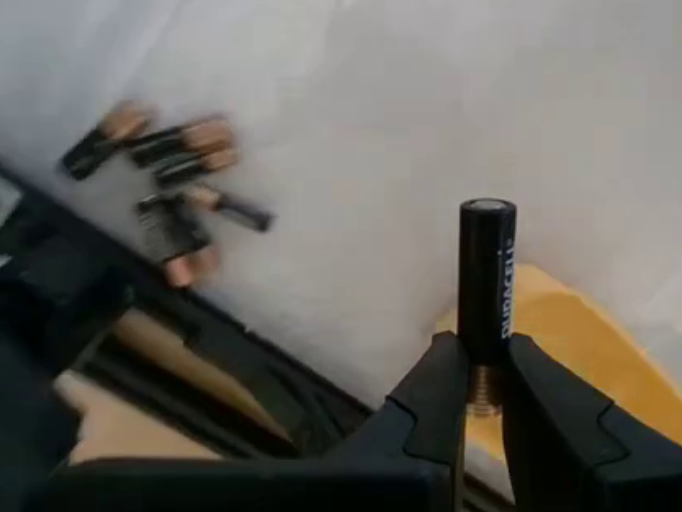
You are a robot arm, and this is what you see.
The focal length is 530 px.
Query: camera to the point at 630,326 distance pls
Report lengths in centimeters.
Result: about 31.9 cm
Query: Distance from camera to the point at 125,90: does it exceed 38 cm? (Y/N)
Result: N
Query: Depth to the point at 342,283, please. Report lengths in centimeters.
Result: about 31.2 cm
